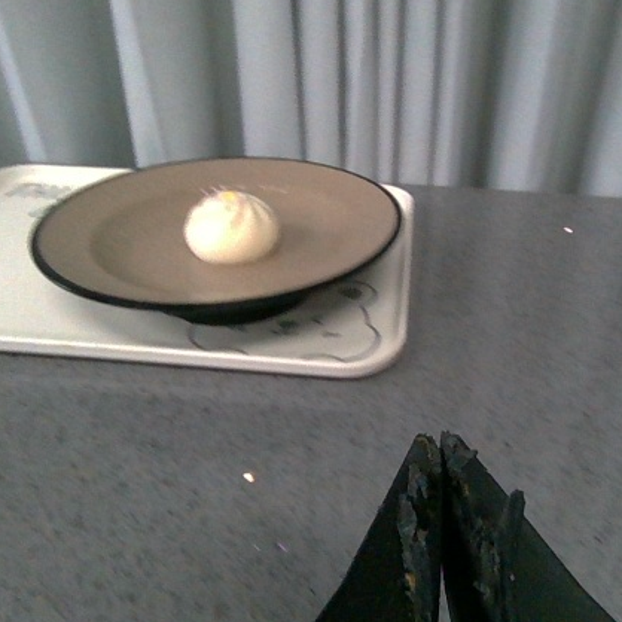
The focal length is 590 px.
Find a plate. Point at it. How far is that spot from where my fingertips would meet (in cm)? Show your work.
Where the fingertips would meet: pixel (422, 449), depth ≈ 10.0 cm
Plate: pixel (109, 243), depth ≈ 38.4 cm
Ahead = object depth - fingertip depth = 38.4 - 10.0 = 28.4 cm
Right of the fingertips ≈ -18.1 cm
Down from the fingertips ≈ -7.0 cm
Total distance = √(ahead² + right² + down²) = √(28.4² + (-18.1)² + (-7.0)²) = 34.4 cm
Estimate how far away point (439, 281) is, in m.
0.426
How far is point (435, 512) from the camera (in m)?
0.079
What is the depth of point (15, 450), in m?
0.274
